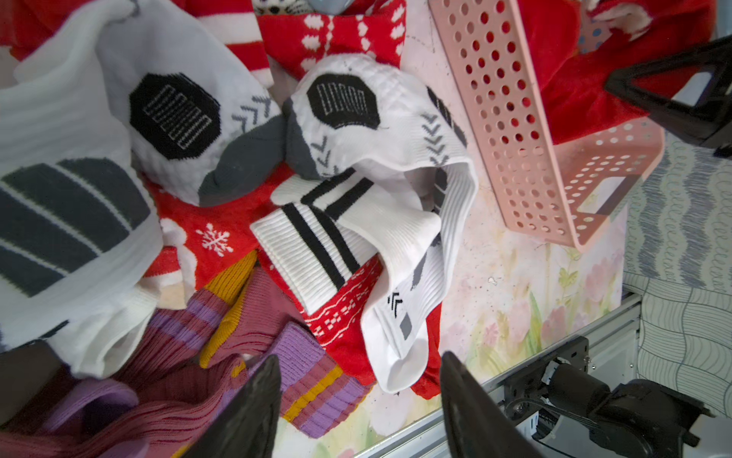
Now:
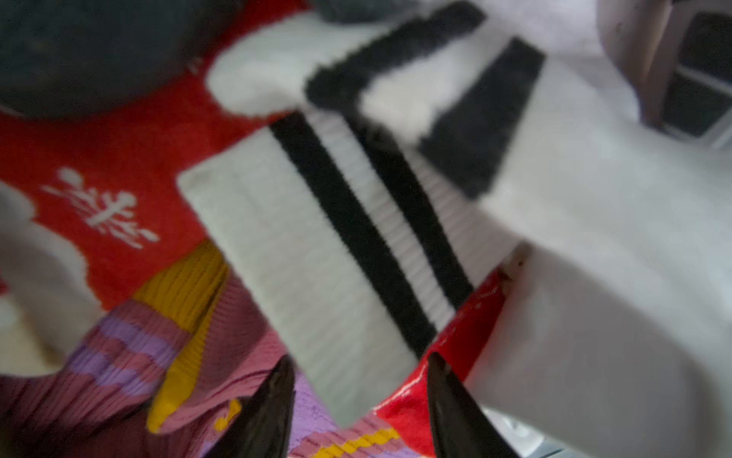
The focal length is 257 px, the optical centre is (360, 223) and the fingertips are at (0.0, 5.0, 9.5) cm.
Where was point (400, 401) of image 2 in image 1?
[337, 342]
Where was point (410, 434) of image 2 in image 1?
[346, 362]
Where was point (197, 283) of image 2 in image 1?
[237, 278]
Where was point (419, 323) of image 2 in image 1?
[336, 276]
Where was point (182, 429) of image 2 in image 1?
[218, 365]
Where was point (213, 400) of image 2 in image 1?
[234, 348]
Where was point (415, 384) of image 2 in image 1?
[346, 330]
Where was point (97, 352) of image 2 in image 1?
[177, 320]
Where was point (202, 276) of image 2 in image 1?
[240, 274]
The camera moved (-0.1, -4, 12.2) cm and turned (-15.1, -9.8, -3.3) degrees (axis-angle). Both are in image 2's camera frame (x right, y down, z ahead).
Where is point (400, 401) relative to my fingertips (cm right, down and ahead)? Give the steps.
Same point in image 1: (337, 342)
Lens distortion: small
Without the rotation = (337, 342) rotated by (15.1, 9.8, 3.3) degrees = (377, 267)
Parallax in y = 267 - 401 = -134 px
Pixels from centre = 267 - 223 = 44 px
Depth = (focal length * move down - pixels from centre * move ahead) / parallax = (257 * (-4) - 44 * 12.2) / (-134) = (-1028 - 536.8) / (-134) = -1564.8 / (-134) = 11.7 cm
Right of the camera ≈ 1.8 cm
Down from the camera ≈ 7.6 cm
From the fingertips = (right, down, depth) - fingertips = (1.8, 7.6, 11.7) - (0.0, 5.0, 9.5) = (1.8, 2.6, 2.2) cm
Is that point where the fingertips would close? no
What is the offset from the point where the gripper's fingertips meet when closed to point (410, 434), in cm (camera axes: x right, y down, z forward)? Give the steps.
Same point in image 1: (346, 362)
Lens distortion: small
Without the rotation = (346, 362) rotated by (15.1, 9.8, 3.3) degrees = (384, 284)
Parallax in y = 284 - 434 = -150 px
Pixels from centre = 284 - 223 = 61 px
Depth = (focal length * move down - pixels from centre * move ahead) / parallax = (257 * (-4) - 61 * 12.2) / (-150) = (-1028 - 744.2) / (-150) = -1772.2 / (-150) = 11.8 cm
Right of the camera ≈ 2.3 cm
Down from the camera ≈ 9.1 cm
From the fingertips = (right, down, depth) - fingertips = (2.3, 9.1, 11.8) - (0.0, 5.0, 9.5) = (2.3, 4.1, 2.3) cm
Is that point where the fingertips would close? no
